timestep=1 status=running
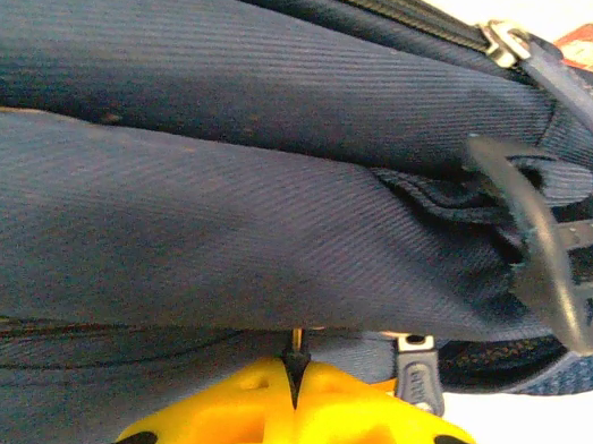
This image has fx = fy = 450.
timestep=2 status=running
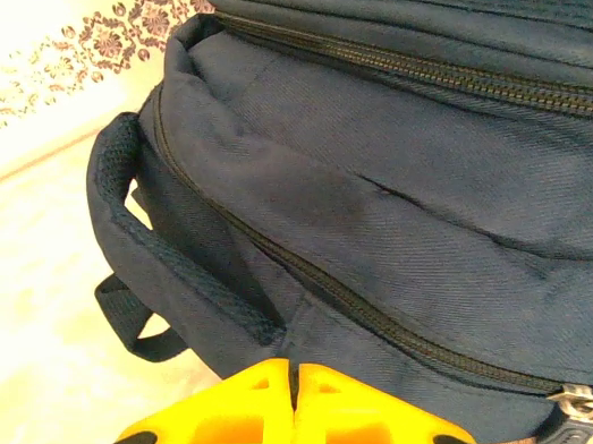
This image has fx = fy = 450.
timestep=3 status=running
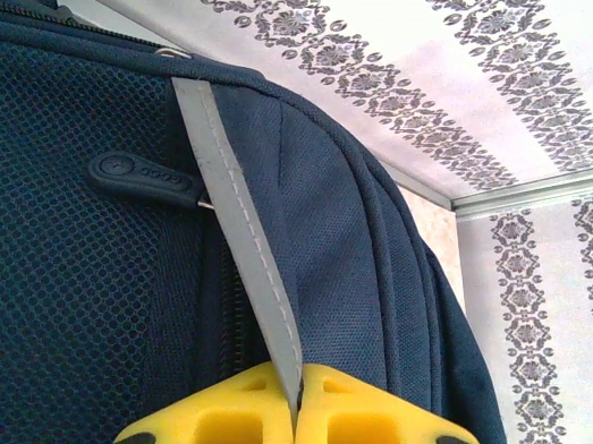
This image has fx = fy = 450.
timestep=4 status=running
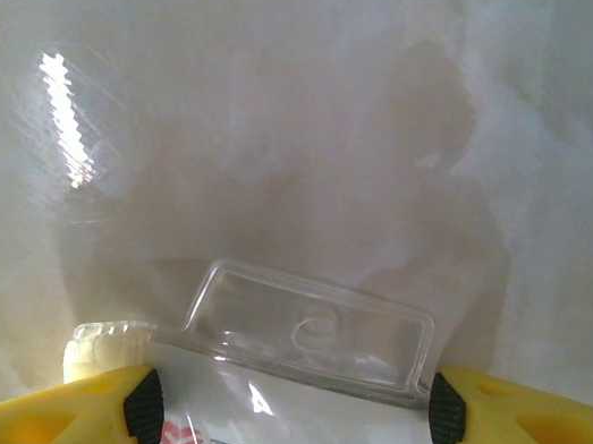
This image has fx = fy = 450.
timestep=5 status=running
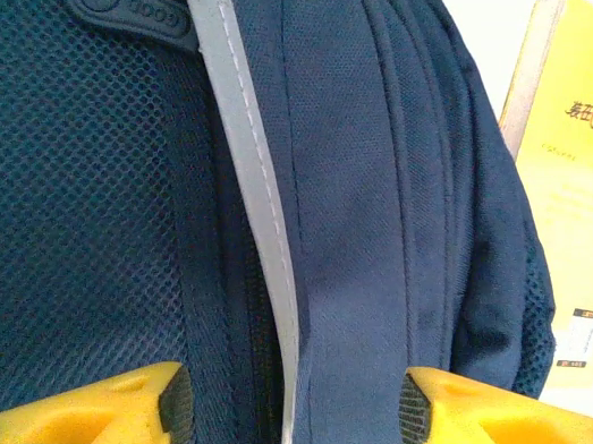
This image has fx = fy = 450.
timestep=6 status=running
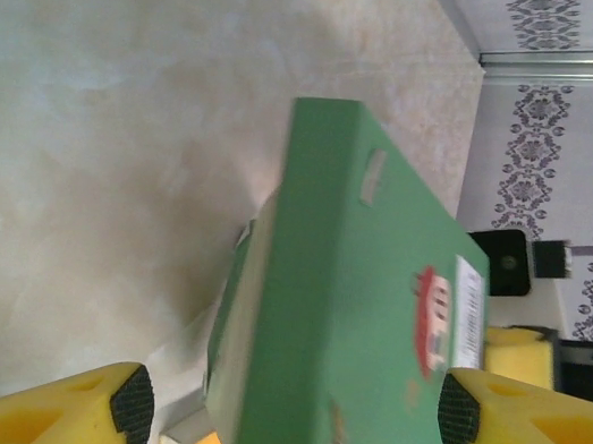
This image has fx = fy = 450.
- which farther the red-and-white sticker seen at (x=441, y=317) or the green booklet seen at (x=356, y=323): red-and-white sticker
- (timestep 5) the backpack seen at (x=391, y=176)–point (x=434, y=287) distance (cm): 4.2
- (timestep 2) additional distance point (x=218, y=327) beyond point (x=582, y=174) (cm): 4.2
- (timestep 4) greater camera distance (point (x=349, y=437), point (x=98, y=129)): point (x=349, y=437)
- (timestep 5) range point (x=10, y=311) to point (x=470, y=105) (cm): 14.3
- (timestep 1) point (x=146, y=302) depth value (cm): 7.0
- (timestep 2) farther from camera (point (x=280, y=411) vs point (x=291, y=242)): point (x=291, y=242)
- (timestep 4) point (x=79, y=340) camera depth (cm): 8.8
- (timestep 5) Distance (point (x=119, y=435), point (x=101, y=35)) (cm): 8.0
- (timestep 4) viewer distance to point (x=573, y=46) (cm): 7.0
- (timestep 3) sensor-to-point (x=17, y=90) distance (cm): 12.0
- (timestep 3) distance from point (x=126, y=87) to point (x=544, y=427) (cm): 81.9
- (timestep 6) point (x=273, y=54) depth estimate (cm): 23.1
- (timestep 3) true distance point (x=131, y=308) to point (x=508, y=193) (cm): 80.4
